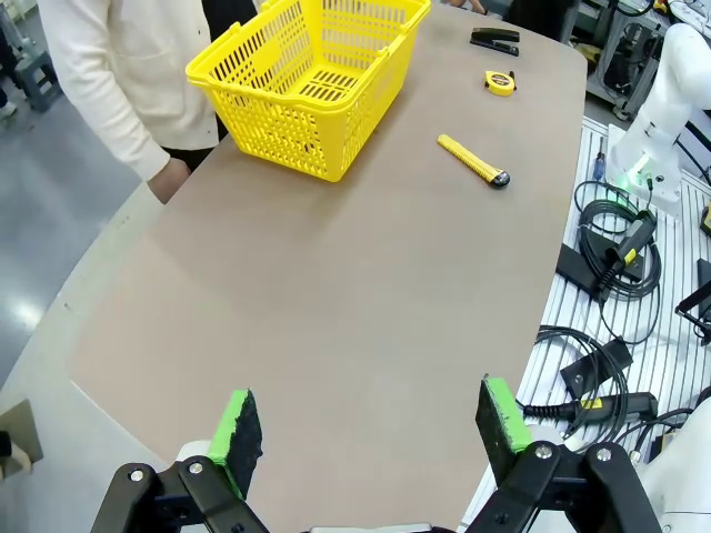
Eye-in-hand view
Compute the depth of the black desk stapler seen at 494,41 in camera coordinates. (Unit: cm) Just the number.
79.3
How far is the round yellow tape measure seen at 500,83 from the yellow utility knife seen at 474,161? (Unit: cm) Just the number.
23.8
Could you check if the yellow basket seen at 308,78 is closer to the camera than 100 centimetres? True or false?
true
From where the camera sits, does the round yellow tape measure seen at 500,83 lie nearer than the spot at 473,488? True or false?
false
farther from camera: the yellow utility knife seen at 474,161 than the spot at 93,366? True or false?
true
